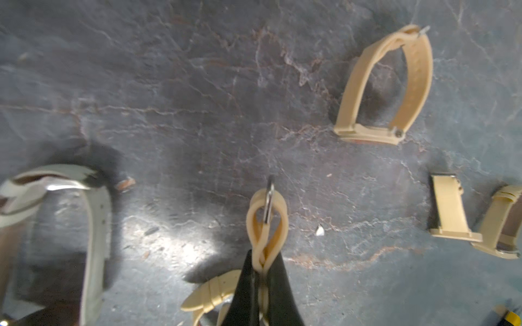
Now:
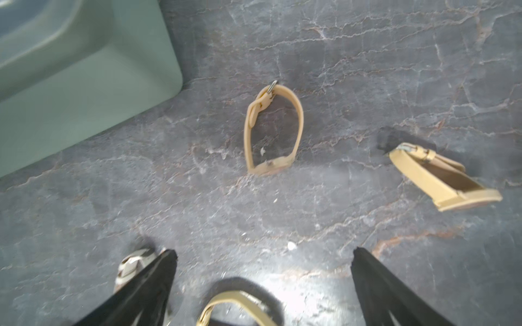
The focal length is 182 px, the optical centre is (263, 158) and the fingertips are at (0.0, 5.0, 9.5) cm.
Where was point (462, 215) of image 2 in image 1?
[431, 240]
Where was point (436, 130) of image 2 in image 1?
[457, 171]
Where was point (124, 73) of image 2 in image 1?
out of view
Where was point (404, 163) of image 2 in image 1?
[446, 190]
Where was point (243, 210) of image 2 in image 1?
[289, 170]
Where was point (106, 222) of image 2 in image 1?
out of view
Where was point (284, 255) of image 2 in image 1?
[307, 239]
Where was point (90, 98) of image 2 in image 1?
out of view
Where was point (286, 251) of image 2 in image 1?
[311, 236]
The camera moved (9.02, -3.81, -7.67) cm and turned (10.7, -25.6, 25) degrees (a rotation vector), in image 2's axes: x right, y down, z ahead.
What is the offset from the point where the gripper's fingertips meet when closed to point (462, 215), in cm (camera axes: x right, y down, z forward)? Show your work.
In image 1: (431, 240)
Lens distortion: small
With the camera's turn undone = (431, 240) rotated by (-10.7, 25.6, -25) degrees = (858, 188)
Parallax in x = 858 − 462 = 396 px
Pixels from centre = 858 − 263 = 595 px
Depth = (focal length × move right − pixels from centre × move ahead) ÷ parallax = (182 × 9.02 − 595 × (-7.67)) ÷ 396 = (1641.64 − (-4563.65)) ÷ 396 = 6205.29 ÷ 396 = 15.7 cm
Right of the camera ≈ 17.2 cm
Down from the camera ≈ 4.6 cm
Offset = (right, down, depth) − fingertips = (17.2, 4.6, 15.7) − (0.0, 5.0, 9.5) = (17.2, -0.4, 6.2) cm
If I closed now, would that point be between the fingertips? no
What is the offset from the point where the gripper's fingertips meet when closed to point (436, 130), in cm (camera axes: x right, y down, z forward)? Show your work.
In image 1: (457, 171)
Lens distortion: small
With the camera's turn undone = (457, 171) rotated by (-10.7, 25.6, -25) degrees = (789, 28)
Parallax in x = 789 − 436 = 353 px
Pixels from centre = 789 − 263 = 526 px
Depth = (focal length × move right − pixels from centre × move ahead) ÷ parallax = (182 × 9.02 − 526 × (-7.67)) ÷ 353 = (1641.64 − (-4034.42)) ÷ 353 = 5676.06 ÷ 353 = 16.1 cm
Right of the camera ≈ 15.3 cm
Down from the camera ≈ -2.3 cm
Offset = (right, down, depth) − fingertips = (15.3, -2.3, 16.1) − (0.0, 5.0, 9.5) = (15.3, -7.3, 6.6) cm
If I closed now, would that point be between the fingertips? no
